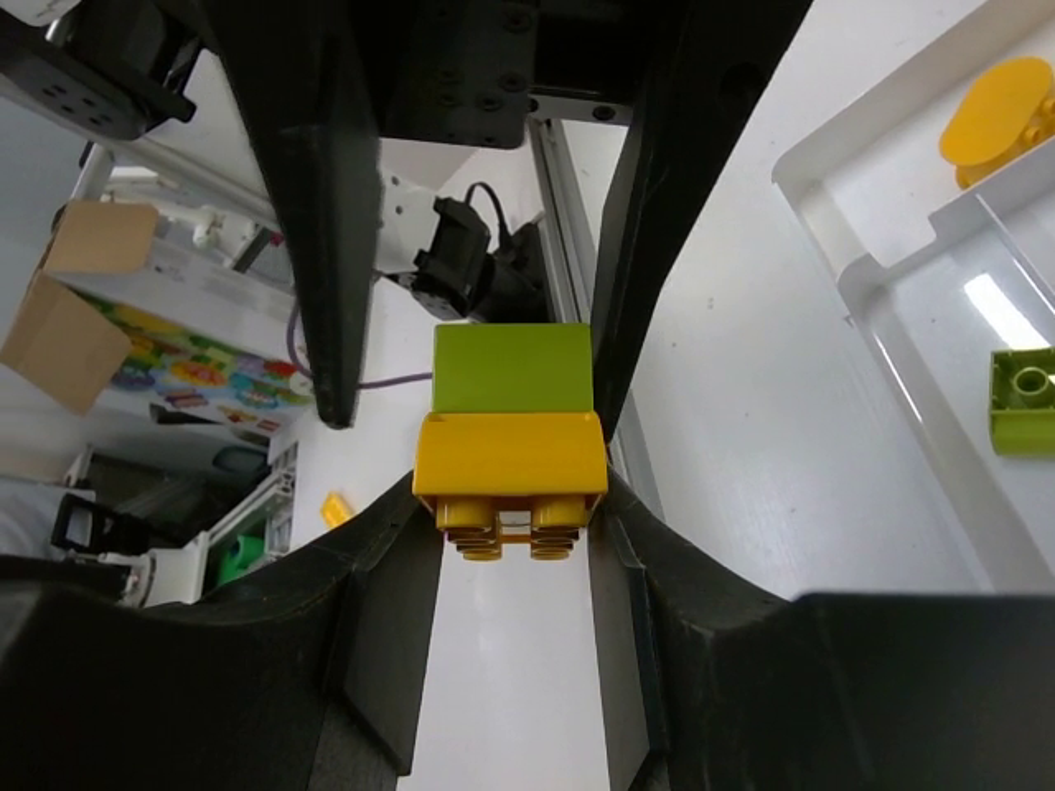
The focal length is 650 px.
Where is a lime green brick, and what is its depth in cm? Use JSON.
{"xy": [488, 366], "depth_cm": 12.7}
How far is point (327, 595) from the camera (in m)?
0.072
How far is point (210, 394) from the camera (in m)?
0.885
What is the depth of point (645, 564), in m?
0.086
